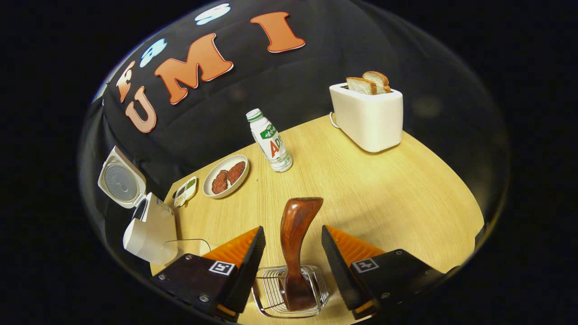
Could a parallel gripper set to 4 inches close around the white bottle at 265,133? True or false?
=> true
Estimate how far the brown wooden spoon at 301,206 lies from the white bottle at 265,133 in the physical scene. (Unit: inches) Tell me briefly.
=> Looks like 10.0 inches.
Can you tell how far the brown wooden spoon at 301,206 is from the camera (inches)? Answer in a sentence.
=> The brown wooden spoon at 301,206 sits about 3.9 inches away.
